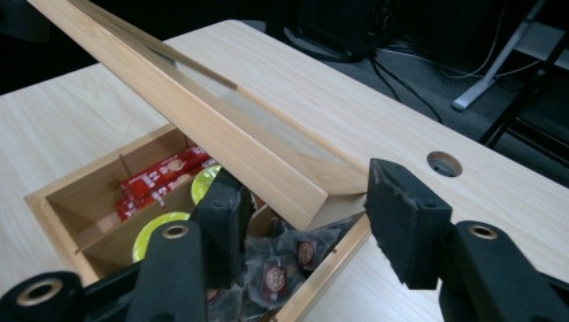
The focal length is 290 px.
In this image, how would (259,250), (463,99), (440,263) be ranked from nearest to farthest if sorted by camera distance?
(440,263), (259,250), (463,99)

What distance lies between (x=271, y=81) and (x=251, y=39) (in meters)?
0.156

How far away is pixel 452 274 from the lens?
0.064 m

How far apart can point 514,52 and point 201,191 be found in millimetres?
2079

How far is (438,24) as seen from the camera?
170.2cm

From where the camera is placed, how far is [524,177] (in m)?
0.411

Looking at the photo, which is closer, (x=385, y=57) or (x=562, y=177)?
(x=562, y=177)

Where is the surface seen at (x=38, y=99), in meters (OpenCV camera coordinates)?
(-0.370, -0.093, 0.435)

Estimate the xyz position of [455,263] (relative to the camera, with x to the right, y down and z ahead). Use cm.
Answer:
(3.7, 2.2, 6.2)

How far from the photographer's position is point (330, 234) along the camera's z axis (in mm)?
260

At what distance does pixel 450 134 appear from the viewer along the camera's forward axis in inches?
18.16

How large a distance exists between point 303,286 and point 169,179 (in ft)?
0.550

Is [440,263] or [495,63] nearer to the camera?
[440,263]

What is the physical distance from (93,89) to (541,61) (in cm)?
208.9

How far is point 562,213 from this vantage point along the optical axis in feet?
1.225

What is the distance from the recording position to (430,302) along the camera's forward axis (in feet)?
0.937

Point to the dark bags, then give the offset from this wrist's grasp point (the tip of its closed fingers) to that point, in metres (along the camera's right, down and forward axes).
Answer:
(282,262), offset (-0.010, 0.072, 0.119)

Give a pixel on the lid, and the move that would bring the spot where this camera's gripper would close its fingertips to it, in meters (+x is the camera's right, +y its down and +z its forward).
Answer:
[201, 121], offset (-0.033, -0.020, -0.027)

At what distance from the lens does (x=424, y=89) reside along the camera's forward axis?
1.713 m
